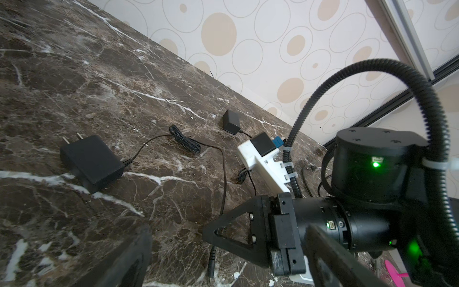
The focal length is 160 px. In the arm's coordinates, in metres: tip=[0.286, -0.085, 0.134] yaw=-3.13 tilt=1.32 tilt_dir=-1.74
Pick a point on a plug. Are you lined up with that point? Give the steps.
Plug: pixel (211, 267)
Where the gripper would land if lowered vertically: (154, 273)
Gap right in the image: about 0.065 m
Gap up in the image: about 0.010 m
Image right, in the arm's axes = (cos(yaw), sin(yaw)) = (cos(-3.13), sin(-3.13)) = (-1.000, -0.012)
Image up, in the arm's axes = (-sin(yaw), cos(yaw)) = (0.012, -1.000)
Move = gap right * image right + gap up * image up = 0.065 * (-1.000, -0.012) + 0.010 * (0.012, -1.000) = (-0.065, -0.011) m
Target = tip + move = (0.286, -0.085) + (-0.065, -0.011) = (0.221, -0.096) m
Length of the move = sqrt((-0.065)^2 + (-0.011)^2) = 0.066 m
Lined up (within 0.02 m)? 0.066 >= 0.02, so no
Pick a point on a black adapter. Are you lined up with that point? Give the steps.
Black adapter: pixel (91, 161)
Where the gripper would land if lowered vertically: (154, 273)
Gap right in the image: about -0.098 m
Gap up in the image: about 0.077 m
Image right, in the arm's axes = (cos(yaw), sin(yaw)) = (cos(-3.13), sin(-3.13)) = (-1.000, -0.012)
Image up, in the arm's axes = (-sin(yaw), cos(yaw)) = (0.012, -1.000)
Move = gap right * image right + gap up * image up = -0.098 * (-1.000, -0.012) + 0.077 * (0.012, -1.000) = (0.099, -0.076) m
Target = tip + move = (0.286, -0.085) + (0.099, -0.076) = (0.385, -0.161) m
Length of the move = sqrt(0.099^2 + (-0.076)^2) = 0.125 m
Lined up (within 0.02 m)? 0.125 >= 0.02, so no
